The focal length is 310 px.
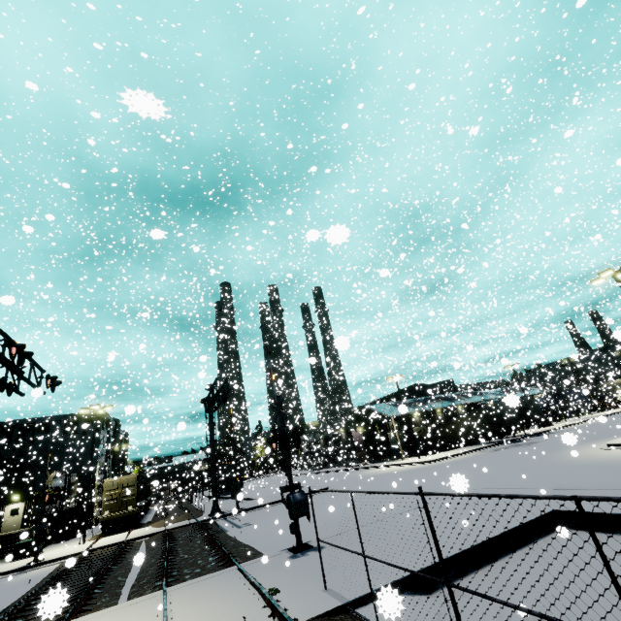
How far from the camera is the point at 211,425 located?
2664cm

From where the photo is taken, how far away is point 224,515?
75.9 ft

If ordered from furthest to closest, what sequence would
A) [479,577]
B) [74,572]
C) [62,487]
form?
[62,487] > [74,572] > [479,577]

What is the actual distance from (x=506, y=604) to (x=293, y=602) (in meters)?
5.19

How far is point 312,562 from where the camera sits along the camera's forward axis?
889 centimetres

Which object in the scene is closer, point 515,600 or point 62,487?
point 515,600

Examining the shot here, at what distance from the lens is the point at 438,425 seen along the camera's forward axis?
44.6 meters

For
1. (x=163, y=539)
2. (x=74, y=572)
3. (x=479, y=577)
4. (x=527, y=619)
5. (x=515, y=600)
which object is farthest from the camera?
(x=163, y=539)

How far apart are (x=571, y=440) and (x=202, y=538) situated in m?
19.9

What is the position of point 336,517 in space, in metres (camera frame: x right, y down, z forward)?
(1.29, 10.37, 15.54)

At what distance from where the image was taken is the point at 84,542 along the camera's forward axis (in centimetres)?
2292

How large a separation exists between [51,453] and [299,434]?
55835mm

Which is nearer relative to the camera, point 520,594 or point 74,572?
point 520,594

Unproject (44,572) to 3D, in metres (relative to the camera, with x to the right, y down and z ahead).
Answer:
(-14.37, 14.16, 16.75)

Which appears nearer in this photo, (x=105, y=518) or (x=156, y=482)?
(x=156, y=482)

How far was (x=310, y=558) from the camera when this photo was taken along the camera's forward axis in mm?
9273

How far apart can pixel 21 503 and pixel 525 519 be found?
45.5 metres

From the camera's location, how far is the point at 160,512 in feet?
117

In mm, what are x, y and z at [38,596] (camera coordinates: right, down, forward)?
(-10217, 10727, 11656)

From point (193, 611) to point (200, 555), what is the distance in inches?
276

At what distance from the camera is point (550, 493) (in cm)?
1093

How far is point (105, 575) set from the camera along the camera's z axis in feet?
42.3

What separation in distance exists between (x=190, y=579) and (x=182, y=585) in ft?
3.79
